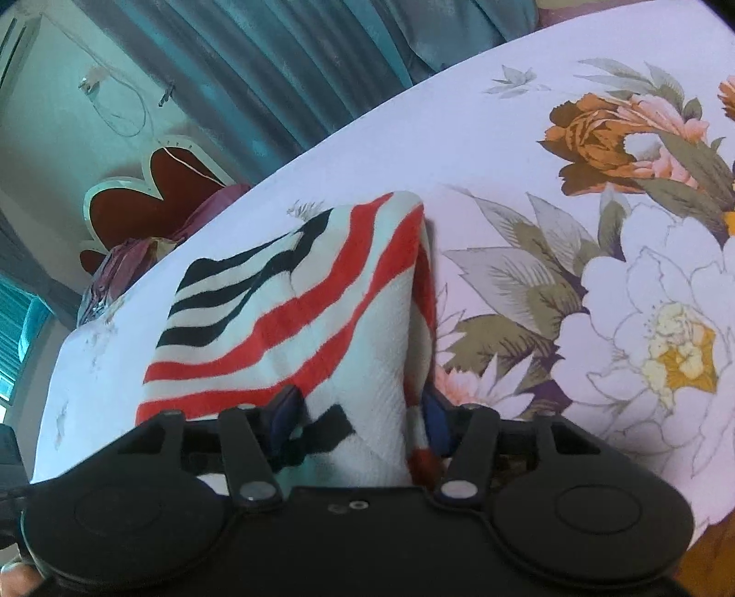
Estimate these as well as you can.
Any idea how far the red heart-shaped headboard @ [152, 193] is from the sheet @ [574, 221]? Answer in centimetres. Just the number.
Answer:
184
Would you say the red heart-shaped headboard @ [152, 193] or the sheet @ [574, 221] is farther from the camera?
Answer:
red heart-shaped headboard
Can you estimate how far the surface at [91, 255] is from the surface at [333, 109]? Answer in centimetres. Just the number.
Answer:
182
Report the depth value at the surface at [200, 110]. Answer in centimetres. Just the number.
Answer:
115
